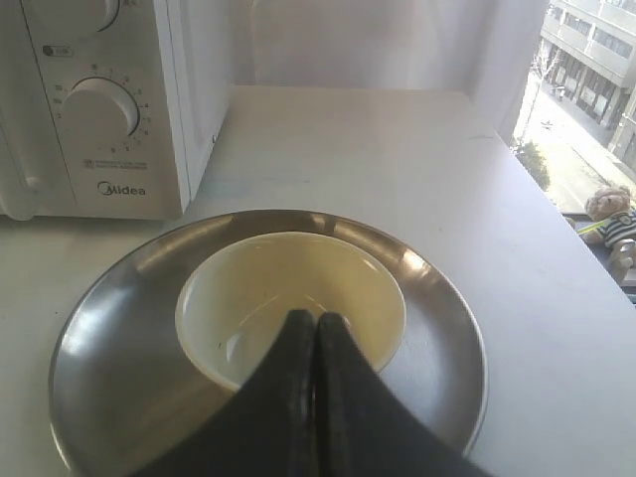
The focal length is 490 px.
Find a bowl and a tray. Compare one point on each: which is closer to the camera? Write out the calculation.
Bowl: at (237, 298), depth ≈ 31.6 cm
Tray: at (126, 393), depth ≈ 27.5 cm
Depths: 27.5 < 31.6
Closer: tray
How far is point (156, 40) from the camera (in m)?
0.316
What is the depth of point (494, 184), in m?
0.499
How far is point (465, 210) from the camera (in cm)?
45.6
